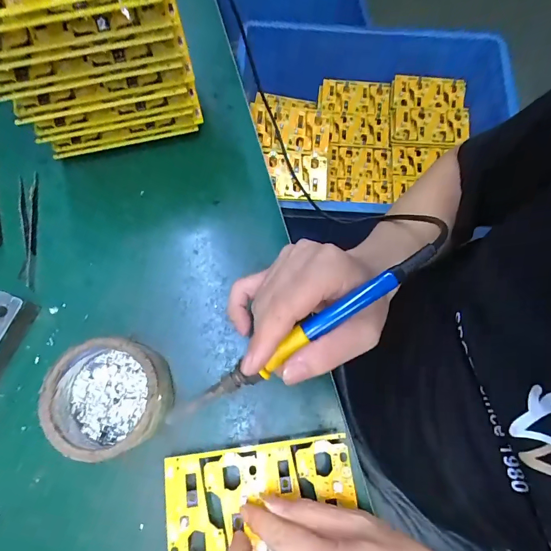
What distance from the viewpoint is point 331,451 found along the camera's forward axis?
11.16 inches

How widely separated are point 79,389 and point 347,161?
0.618 m

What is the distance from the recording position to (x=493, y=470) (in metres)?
0.311

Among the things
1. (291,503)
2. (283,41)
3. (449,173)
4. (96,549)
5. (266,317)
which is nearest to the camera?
(266,317)

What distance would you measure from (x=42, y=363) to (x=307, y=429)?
233 mm

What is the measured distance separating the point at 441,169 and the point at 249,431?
32.9 cm

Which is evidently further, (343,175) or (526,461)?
(343,175)

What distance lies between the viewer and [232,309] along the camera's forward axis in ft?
0.895

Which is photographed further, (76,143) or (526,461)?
(76,143)

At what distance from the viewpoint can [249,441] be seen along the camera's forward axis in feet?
0.997

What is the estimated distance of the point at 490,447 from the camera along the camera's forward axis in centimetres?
31.4

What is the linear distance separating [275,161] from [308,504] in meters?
0.501

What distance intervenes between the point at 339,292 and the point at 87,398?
0.734 feet

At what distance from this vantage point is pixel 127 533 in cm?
28.2

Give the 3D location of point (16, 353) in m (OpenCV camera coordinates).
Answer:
(-0.224, 0.067, 0.316)

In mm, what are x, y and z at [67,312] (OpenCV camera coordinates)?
(-186, 33, 328)

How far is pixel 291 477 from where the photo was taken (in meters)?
0.278

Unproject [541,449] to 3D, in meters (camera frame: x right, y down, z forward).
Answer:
(0.184, 0.120, 0.253)

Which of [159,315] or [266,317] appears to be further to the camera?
[159,315]

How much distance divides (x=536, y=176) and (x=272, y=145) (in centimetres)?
44.3

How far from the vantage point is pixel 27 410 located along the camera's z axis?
1.002 ft

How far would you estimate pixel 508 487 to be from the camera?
0.972 ft

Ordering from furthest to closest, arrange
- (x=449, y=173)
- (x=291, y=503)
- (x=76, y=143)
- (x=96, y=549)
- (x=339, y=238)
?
(x=339, y=238)
(x=449, y=173)
(x=76, y=143)
(x=96, y=549)
(x=291, y=503)
